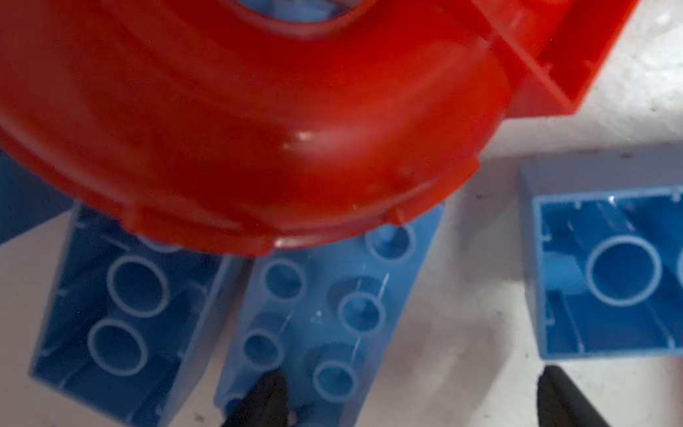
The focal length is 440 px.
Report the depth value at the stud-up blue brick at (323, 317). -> 98 millimeters
